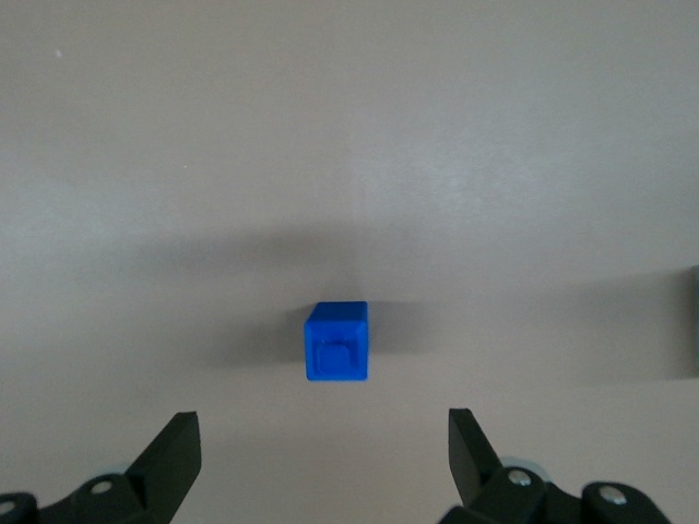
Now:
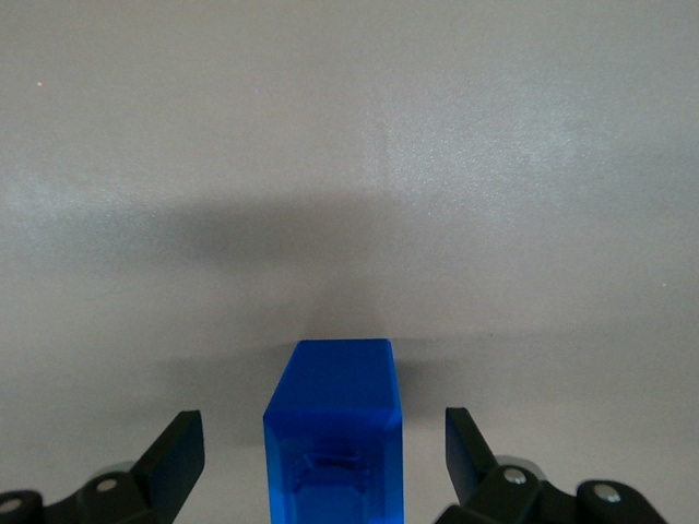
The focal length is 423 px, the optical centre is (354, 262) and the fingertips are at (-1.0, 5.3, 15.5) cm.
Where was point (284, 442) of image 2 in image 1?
[313, 334]
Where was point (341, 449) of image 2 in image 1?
[339, 339]
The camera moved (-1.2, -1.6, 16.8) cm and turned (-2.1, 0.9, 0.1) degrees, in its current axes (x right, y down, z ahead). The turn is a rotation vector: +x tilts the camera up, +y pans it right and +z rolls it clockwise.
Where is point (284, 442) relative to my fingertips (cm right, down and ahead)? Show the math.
In image 1: (313, 334)
Lens distortion: small
With the camera's turn undone = (313, 334) rotated by (2.1, -0.9, -0.1) degrees = (307, 318)
Disparity in y = 318 − 442 = -124 px
Pixels from centre = 318 − 262 = 56 px
Depth = (focal length × move down − pixels from centre × move ahead) ÷ disparity = (423 × (-1.6) − 56 × 16.8) ÷ (-124) = (-676.8 − 940.8) ÷ (-124) = -1617.6 ÷ (-124) = 13.0 cm
Right of the camera = (x − centre x) × depth ÷ focal length = (284 − 354) × 13.0 ÷ 423 = -2.2 cm
Down from the camera = (y − centre y) × depth ÷ focal length = (442 − 262) × 13.0 ÷ 423 = 5.5 cm
From the fingertips = (right, down, depth) − fingertips = (-2.2, 5.5, 13.0) − (-1.0, 5.3, 15.5) = (-1.2, 0.2, -2.5) cm
Between the fingers? yes
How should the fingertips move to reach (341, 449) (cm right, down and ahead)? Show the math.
In image 1: (339, 339)
Lens distortion: small
With the camera's turn undone = (339, 339) rotated by (2.1, -0.9, -0.1) degrees = (333, 323)
Disparity in y = 323 − 449 = -126 px
Pixels from centre = 323 − 262 = 61 px
Depth = (focal length × move down − pixels from centre × move ahead) ÷ disparity = (423 × (-1.6) − 61 × 16.8) ÷ (-126) = (-676.8 − 1024.8) ÷ (-126) = -1701.6 ÷ (-126) = 13.5 cm
Right of the camera = (x − centre x) × depth ÷ focal length = (341 − 354) × 13.5 ÷ 423 = -0.4 cm
Down from the camera = (y − centre y) × depth ÷ focal length = (449 − 262) × 13.5 ÷ 423 = 6.0 cm
From the fingertips = (right, down, depth) − fingertips = (-0.4, 6.0, 13.5) − (-1.0, 5.3, 15.5) = (0.6, 0.7, -2.0) cm
Between the fingers? yes
